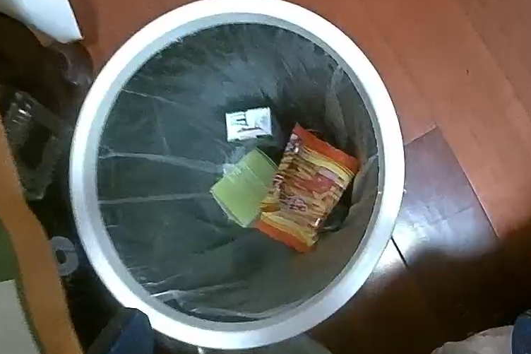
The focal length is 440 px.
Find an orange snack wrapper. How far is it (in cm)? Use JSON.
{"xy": [313, 175], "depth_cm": 43.1}
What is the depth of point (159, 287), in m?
0.310
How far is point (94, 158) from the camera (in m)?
0.306
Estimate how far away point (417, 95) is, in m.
0.547
